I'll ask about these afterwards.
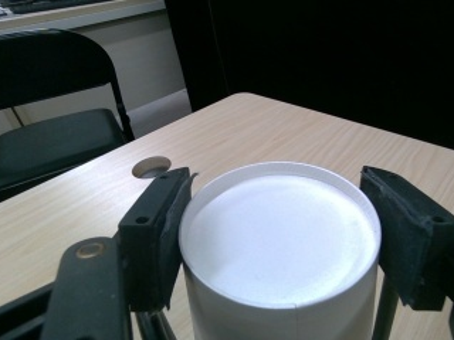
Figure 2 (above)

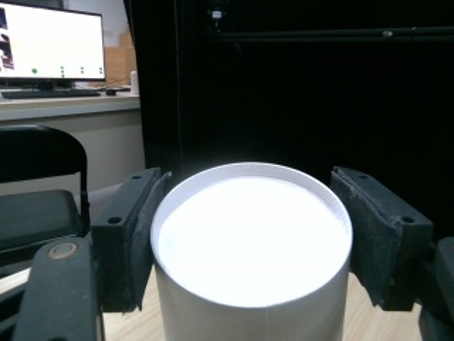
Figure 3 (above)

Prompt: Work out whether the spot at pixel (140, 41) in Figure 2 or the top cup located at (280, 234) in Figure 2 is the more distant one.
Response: The spot at pixel (140, 41) in Figure 2, I'd say.

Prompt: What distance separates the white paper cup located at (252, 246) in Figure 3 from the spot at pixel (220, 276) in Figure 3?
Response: Estimated: 0.012 metres.

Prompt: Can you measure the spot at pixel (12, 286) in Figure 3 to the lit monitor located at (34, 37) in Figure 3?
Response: 1.509 metres

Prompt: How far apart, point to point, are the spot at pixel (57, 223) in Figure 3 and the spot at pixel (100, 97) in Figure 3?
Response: Roughly 0.814 metres.

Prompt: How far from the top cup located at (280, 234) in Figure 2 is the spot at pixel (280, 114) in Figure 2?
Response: Estimated: 0.421 metres.

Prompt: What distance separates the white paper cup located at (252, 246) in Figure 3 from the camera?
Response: 0.081 metres.

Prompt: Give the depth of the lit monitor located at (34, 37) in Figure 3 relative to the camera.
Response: 1.484 metres, roughly.

